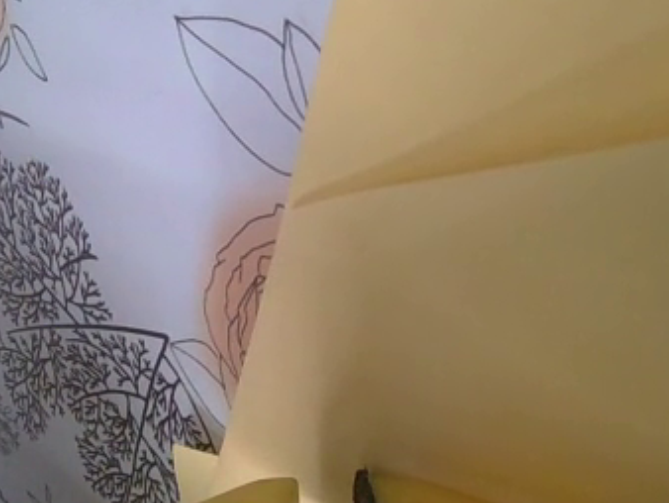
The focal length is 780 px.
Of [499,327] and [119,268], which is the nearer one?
[499,327]

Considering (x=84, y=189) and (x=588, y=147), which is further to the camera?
(x=84, y=189)

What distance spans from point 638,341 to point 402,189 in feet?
0.084

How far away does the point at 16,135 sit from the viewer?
0.123m

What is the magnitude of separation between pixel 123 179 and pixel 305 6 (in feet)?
0.138

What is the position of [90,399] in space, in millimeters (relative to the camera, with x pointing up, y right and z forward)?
(-25, -42, 133)

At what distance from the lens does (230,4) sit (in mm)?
85

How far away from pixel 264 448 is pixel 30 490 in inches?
3.19

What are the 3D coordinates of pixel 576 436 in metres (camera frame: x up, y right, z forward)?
(-0.017, 0.022, 0.072)

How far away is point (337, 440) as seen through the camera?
9.4 cm

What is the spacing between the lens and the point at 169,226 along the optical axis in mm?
104

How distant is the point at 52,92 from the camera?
112 millimetres

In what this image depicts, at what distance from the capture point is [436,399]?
0.267 ft

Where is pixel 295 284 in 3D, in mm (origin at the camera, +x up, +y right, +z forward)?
(-4, -5, 91)

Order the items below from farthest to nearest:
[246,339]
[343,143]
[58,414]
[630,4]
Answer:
[58,414] → [246,339] → [343,143] → [630,4]

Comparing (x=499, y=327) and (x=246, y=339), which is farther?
(x=246, y=339)

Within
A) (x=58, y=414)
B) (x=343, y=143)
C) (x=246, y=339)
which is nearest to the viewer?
(x=343, y=143)

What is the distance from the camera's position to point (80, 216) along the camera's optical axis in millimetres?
118

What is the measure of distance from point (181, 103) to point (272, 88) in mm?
16

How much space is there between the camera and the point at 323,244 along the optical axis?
0.281 ft

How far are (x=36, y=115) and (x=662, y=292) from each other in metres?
0.093

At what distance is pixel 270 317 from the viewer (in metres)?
0.096
